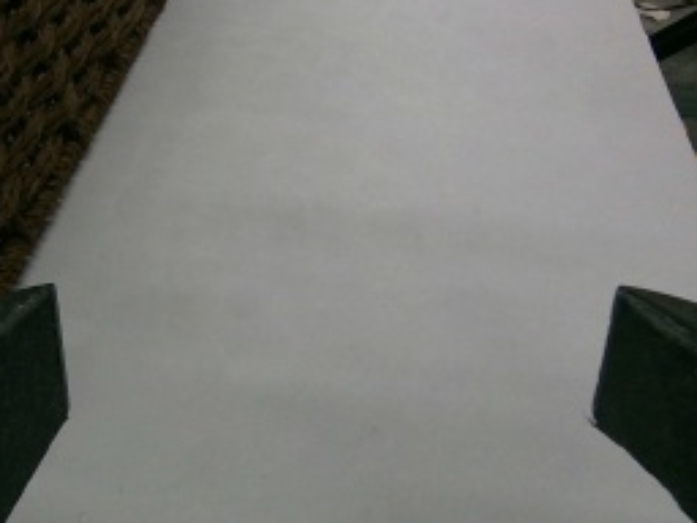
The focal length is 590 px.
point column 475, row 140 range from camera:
22.1 centimetres
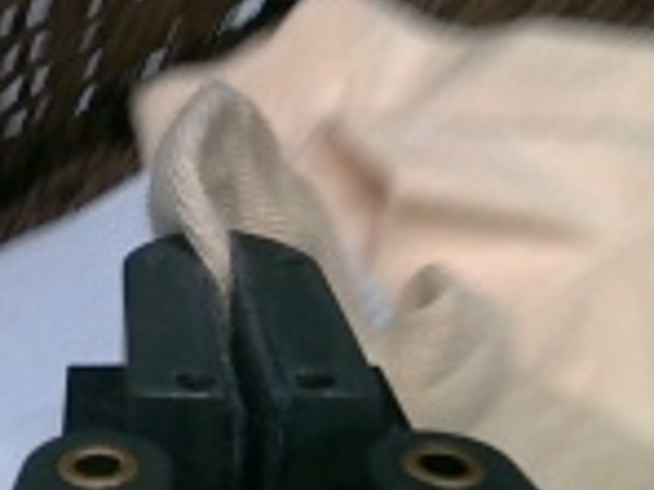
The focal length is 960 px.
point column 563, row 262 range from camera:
19.3 centimetres
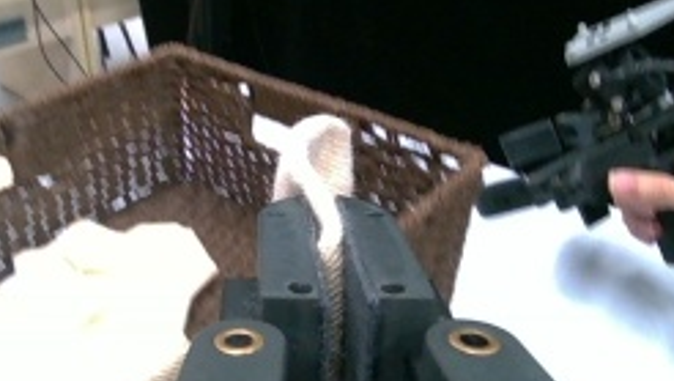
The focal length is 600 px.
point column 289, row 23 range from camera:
170.7 centimetres
